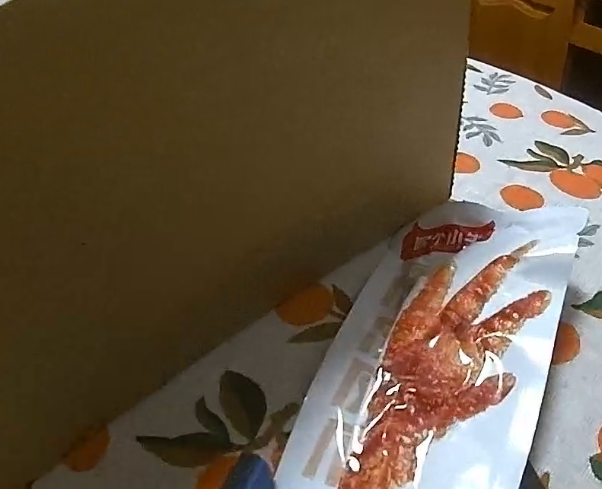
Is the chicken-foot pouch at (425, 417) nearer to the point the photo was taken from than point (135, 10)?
Nope.

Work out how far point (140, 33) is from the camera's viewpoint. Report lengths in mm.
About 90 mm.

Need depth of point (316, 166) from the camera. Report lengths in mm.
The camera is 146 mm from point (316, 166).

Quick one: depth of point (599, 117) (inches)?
Approximately 10.5 in.

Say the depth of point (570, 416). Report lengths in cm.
It's 12.2 cm away.

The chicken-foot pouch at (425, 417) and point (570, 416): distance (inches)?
~2.2 in

